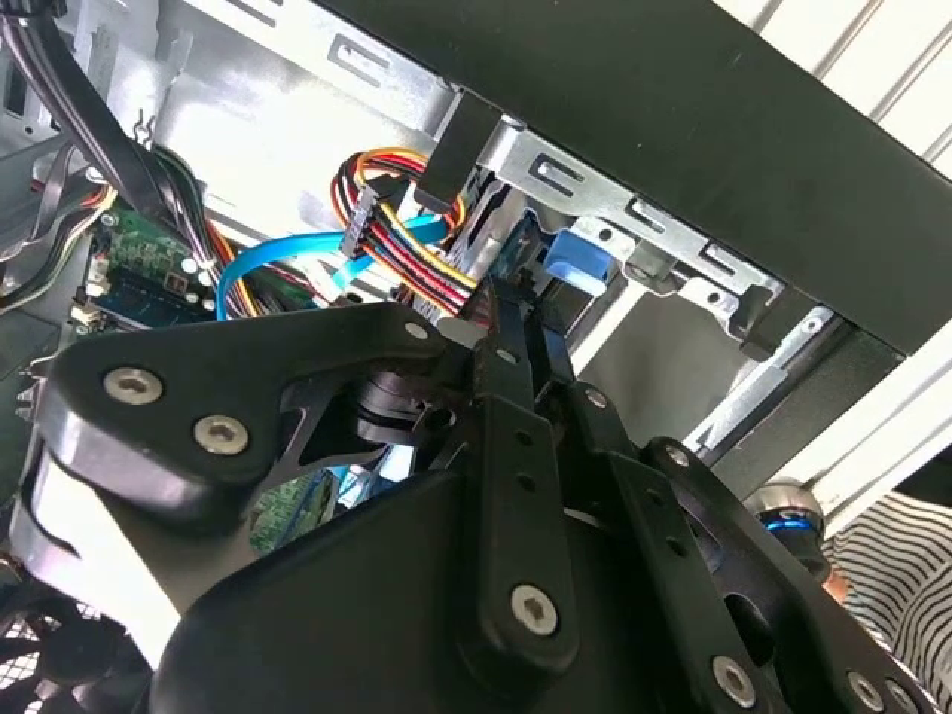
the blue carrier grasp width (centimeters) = 1.2
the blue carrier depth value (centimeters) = 14.9
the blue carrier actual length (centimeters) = 1.8
